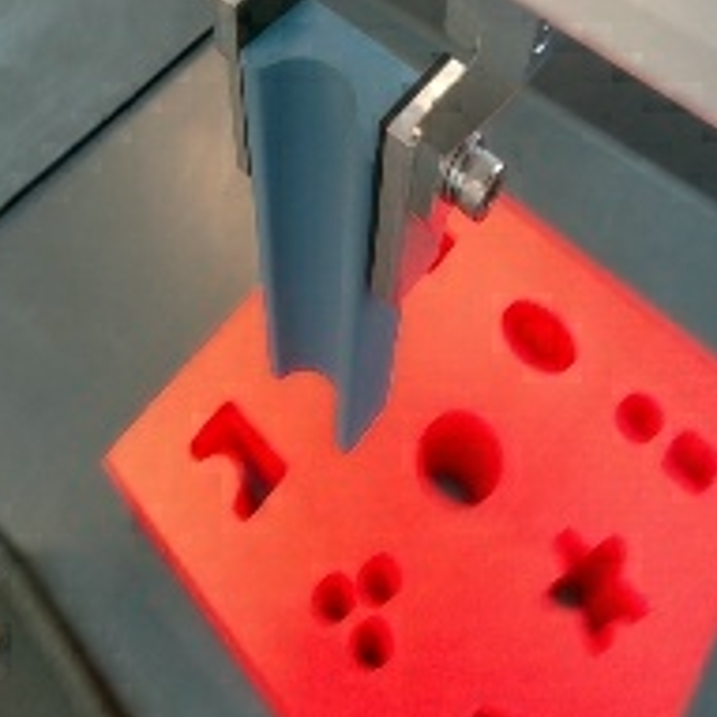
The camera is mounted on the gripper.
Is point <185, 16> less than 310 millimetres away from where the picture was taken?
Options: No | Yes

No

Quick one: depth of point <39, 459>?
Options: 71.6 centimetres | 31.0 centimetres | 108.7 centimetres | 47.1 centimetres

31.0 centimetres

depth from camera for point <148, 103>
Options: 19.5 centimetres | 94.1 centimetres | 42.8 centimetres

42.8 centimetres

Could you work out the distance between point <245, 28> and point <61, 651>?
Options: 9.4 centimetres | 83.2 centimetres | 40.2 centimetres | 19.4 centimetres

19.4 centimetres

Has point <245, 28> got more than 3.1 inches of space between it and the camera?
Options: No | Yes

Yes

